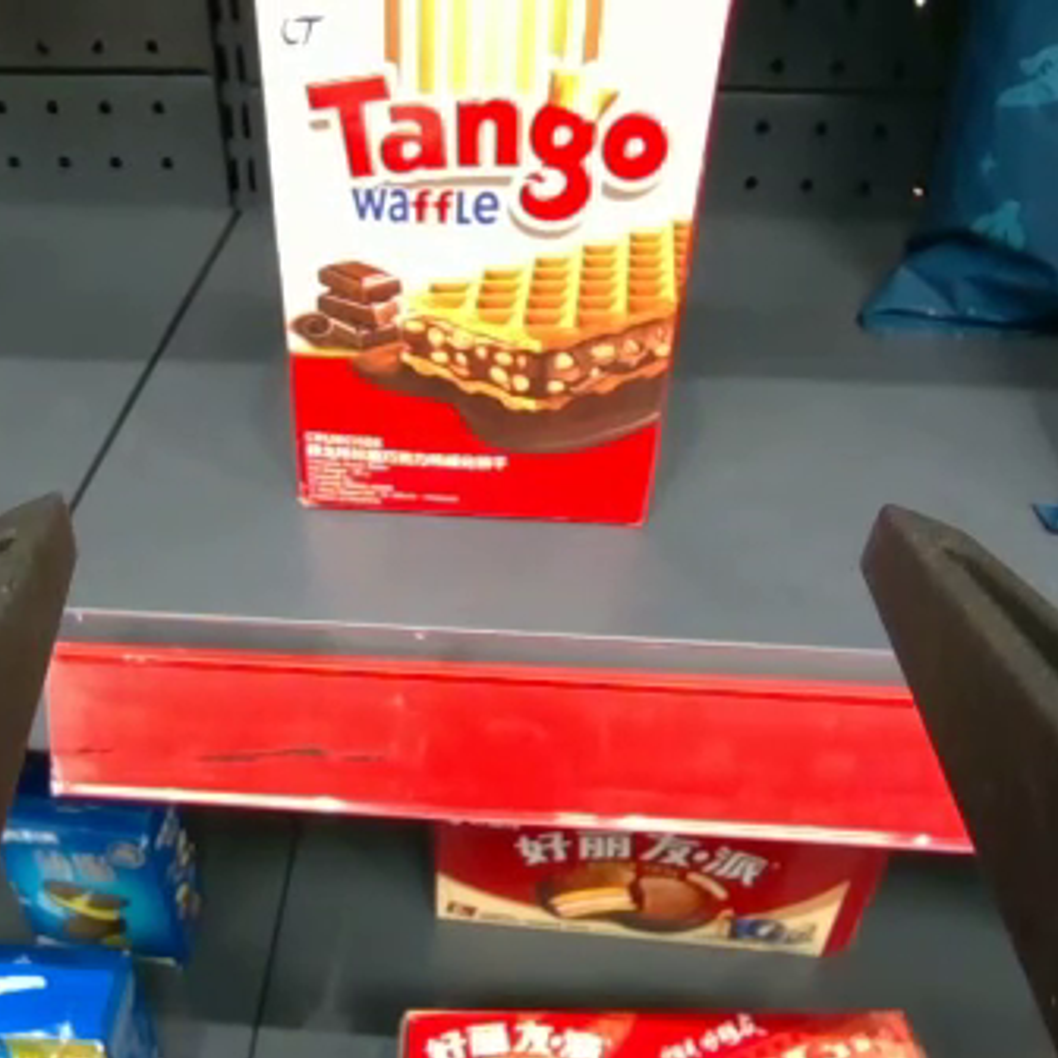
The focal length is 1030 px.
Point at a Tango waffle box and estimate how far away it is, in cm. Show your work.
Pixel: (489, 124)
Edge pixels: (281, 261), (688, 261)
Span in pixels = 688 - 281 = 407 px
True span ≈ 10.7 cm
Distance from the camera = focal length * true span / span in pixels = 1030 * 10.7 / 407 = 27.1 cm
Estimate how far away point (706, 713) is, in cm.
25.5
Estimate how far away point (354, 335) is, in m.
0.282
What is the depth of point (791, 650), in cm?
25.7
